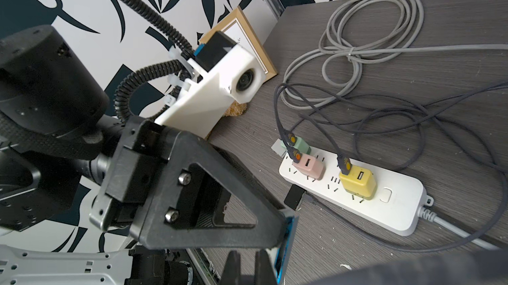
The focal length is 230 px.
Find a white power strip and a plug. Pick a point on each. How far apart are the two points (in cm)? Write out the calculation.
White power strip: pixel (390, 209), depth ~ 30.9 cm
Plug: pixel (358, 181), depth ~ 30.7 cm
Gap across the image ~ 5.7 cm
Depth gap = 30.9 - 30.7 = 0.2 cm
Total distance = sqrt(gap across the image**2 + depth gap**2) = sqrt(5.7**2 + 0.2**2) = 5.7 cm
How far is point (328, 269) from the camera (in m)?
0.358
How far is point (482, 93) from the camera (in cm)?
32.9
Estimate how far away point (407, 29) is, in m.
0.440
